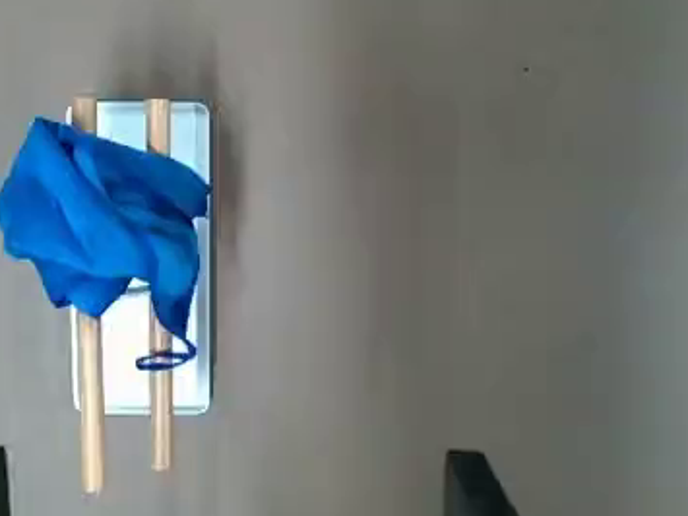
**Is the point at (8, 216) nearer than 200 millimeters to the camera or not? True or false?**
False.

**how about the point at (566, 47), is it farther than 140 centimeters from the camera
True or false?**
False.

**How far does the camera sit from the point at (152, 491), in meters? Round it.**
0.60

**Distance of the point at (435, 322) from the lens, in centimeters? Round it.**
60

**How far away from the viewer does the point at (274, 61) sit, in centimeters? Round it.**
55

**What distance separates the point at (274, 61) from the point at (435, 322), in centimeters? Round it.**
24

